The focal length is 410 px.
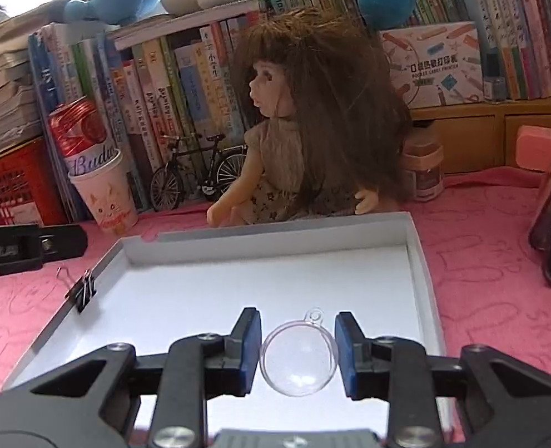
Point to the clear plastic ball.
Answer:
[298, 359]

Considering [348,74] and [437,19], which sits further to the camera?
[437,19]

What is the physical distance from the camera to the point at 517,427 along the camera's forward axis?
0.172 ft

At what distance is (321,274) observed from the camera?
0.361 m

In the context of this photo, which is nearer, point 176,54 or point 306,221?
point 306,221

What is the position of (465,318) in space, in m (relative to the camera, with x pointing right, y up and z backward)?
(0.140, -0.070, -0.280)

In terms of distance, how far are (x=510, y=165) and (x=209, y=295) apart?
38.2 centimetres

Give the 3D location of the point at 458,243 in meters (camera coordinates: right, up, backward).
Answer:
(0.172, -0.019, -0.364)

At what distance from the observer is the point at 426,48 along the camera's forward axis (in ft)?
1.398

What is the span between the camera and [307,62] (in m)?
0.349

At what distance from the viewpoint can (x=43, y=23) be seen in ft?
1.650

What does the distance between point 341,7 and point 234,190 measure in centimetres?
27.1

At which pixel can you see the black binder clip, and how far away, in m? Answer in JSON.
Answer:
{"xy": [84, 291], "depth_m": 0.356}

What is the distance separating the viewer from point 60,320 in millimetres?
327

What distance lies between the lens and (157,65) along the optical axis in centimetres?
51.5

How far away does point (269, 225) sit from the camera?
39.5 cm

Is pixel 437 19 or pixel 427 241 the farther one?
pixel 437 19

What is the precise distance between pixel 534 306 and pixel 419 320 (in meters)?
0.093

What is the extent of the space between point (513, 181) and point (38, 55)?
25.58 inches
